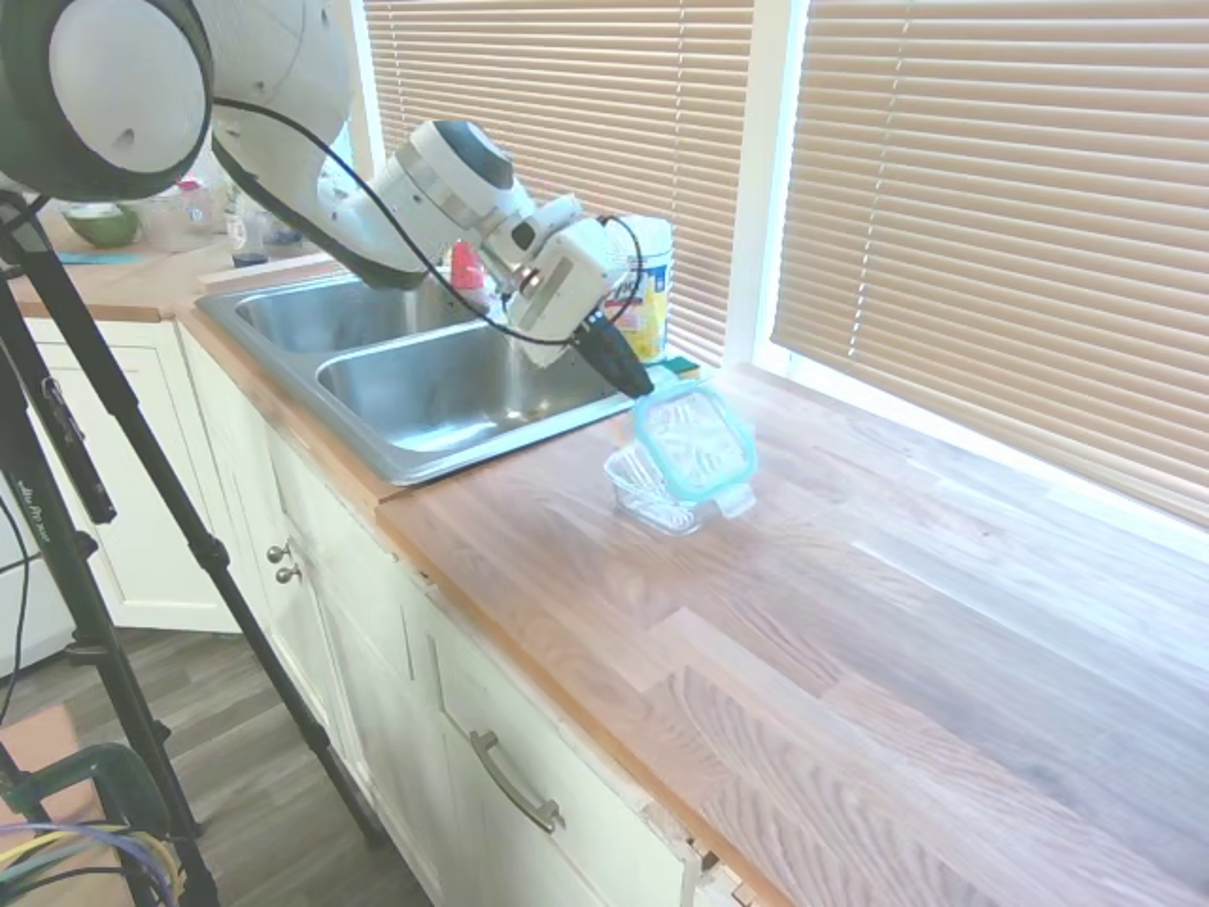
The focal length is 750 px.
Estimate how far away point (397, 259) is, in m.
0.701
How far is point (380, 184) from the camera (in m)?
0.687
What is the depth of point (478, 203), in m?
0.696
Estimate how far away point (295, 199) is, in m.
0.574
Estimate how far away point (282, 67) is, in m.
0.458
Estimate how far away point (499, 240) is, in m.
0.760
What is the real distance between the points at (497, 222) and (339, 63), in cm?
27.5
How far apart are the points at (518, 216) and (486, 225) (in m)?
0.034
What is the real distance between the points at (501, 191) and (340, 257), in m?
0.162
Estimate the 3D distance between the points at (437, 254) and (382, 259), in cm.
5.3
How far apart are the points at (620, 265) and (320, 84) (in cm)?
31.5
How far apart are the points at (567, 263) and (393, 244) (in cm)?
16.5
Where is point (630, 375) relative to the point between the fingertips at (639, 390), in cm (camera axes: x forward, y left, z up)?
-1.4, 1.1, 1.5
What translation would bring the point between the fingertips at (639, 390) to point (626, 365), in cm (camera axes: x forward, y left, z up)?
-1.4, 1.4, 2.5
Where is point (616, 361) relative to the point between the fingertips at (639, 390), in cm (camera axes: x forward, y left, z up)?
-1.9, 2.4, 2.8
